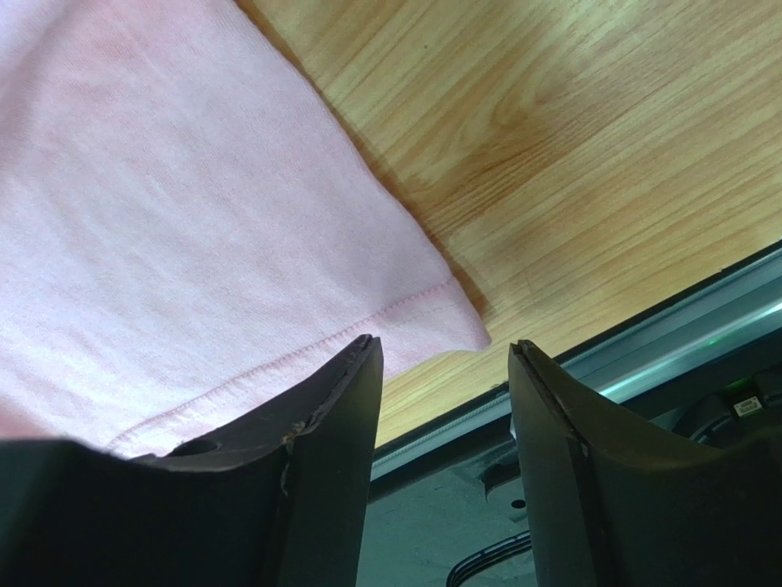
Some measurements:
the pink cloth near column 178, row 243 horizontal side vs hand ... left
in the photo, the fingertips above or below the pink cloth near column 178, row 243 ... below
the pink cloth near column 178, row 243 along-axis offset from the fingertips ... 0.9 in
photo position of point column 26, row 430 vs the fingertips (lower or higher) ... lower
